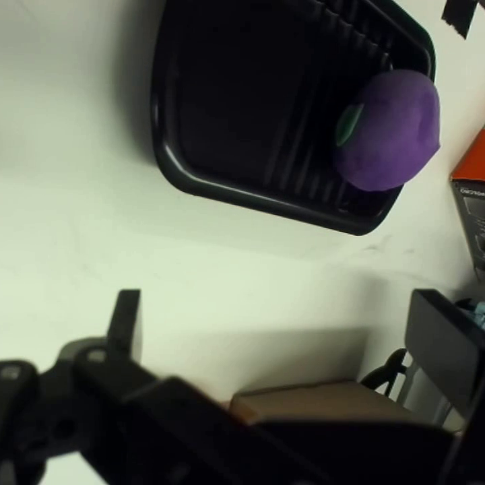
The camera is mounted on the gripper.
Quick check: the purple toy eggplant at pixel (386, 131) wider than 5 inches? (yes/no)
No.
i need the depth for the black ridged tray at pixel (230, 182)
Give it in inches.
11 inches.
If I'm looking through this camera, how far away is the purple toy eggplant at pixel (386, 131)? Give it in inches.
13 inches.
